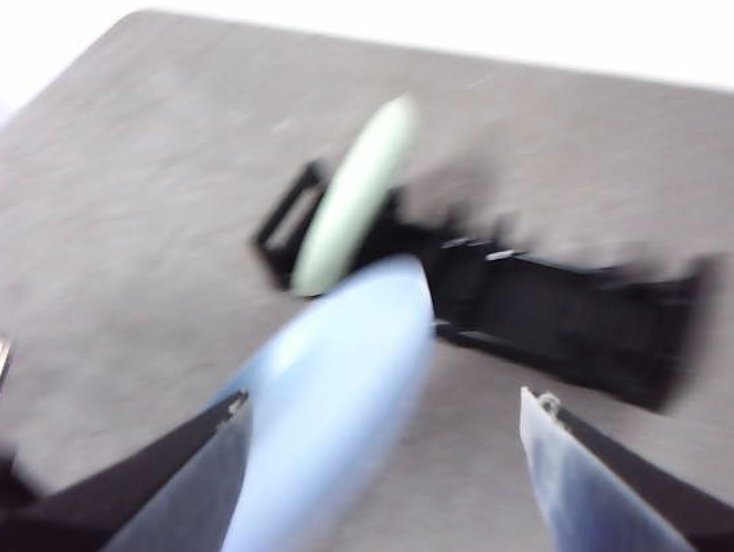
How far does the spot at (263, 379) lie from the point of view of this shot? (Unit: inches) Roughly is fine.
Roughly 17in.
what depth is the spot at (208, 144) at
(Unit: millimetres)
Roughly 807mm.
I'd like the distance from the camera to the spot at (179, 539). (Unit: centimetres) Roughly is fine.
Roughly 9cm.
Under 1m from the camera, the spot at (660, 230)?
Yes.
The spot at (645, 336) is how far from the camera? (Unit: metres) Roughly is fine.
Roughly 0.51m.
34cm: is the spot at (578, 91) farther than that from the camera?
Yes.
